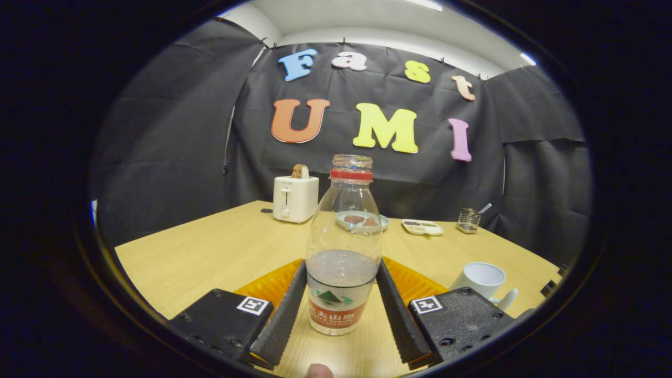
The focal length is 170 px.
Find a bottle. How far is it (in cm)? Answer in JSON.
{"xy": [344, 253], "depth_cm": 10.8}
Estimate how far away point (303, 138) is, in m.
0.814
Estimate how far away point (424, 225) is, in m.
0.628
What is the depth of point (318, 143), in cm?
81.4
